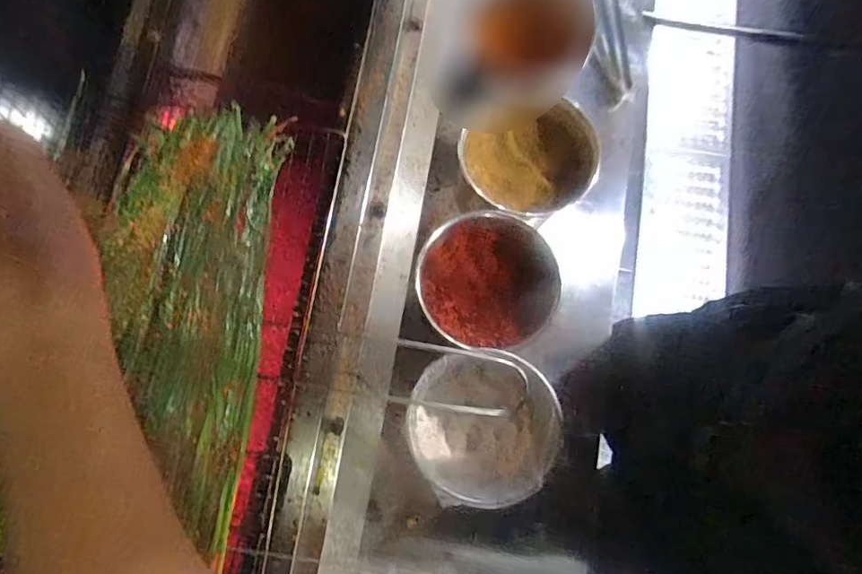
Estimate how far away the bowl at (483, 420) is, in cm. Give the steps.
Opposite edges: (485, 350), (485, 510)
Actual size: about 17.9 cm
Size in the image = 510 - 350 = 160 px
Focal length: about 520 px
Depth = focal length * actual size / size in the image = 520 * 17.9 / 160 = 58.2 cm
